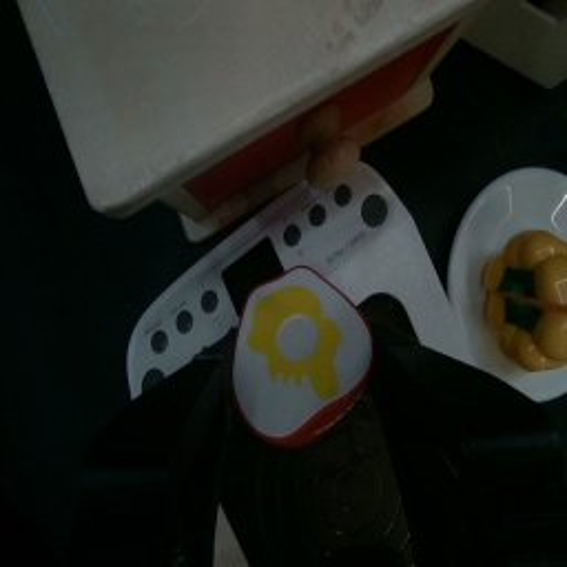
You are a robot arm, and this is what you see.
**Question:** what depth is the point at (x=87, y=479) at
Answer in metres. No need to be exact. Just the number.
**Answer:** 0.07

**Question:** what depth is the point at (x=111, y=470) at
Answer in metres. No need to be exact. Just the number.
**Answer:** 0.07

